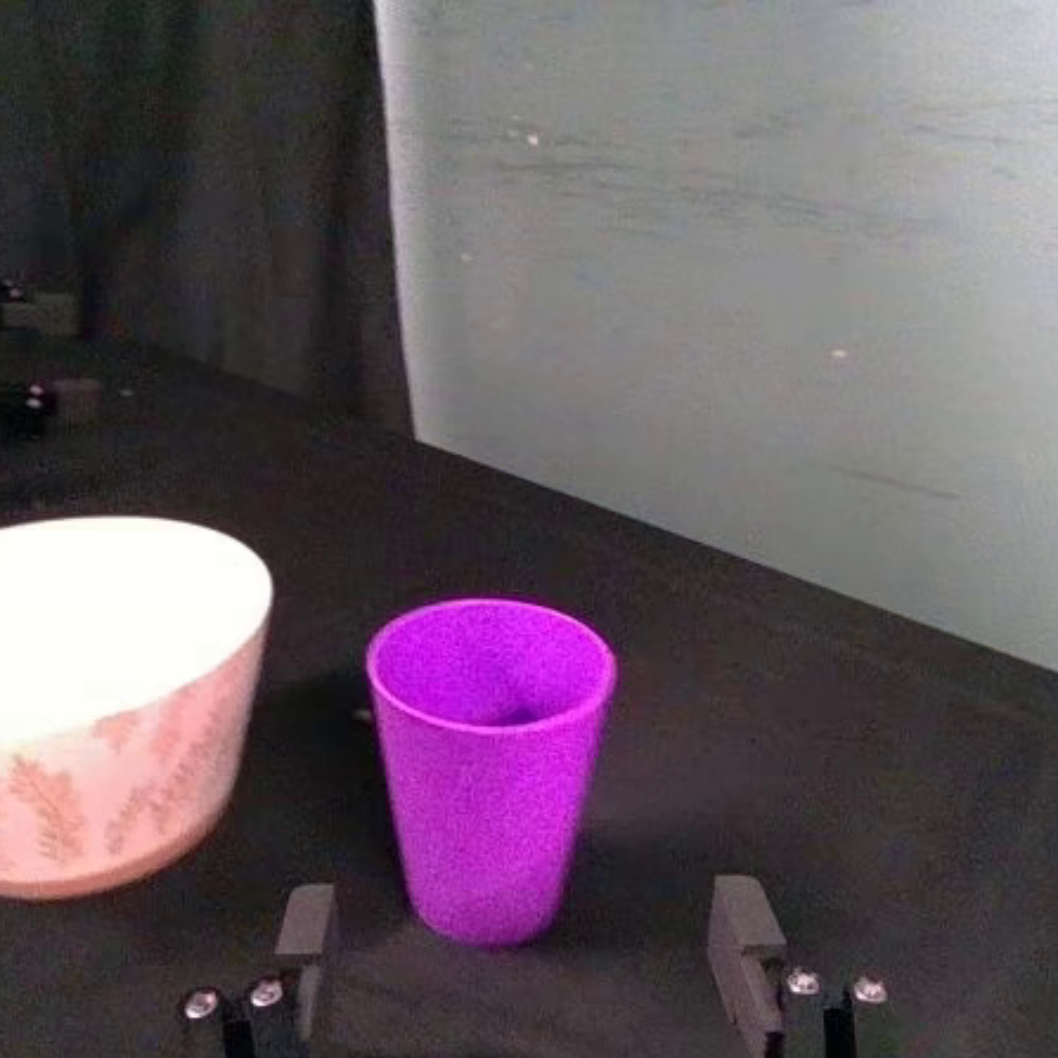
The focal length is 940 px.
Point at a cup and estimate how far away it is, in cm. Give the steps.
Position in the image: (491, 687)
Opposite edges: (491, 600), (491, 945)
Span in the image = 945 - 600 = 345 px
Actual span ≈ 9.9 cm
Distance from the camera = focal length × actual span / span in the image = 940 × 9.9 / 345 = 27.0 cm
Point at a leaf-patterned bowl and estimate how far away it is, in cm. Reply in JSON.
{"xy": [39, 685], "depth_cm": 33.4}
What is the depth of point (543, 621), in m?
0.267
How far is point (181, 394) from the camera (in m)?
0.733
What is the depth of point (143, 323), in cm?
92.4
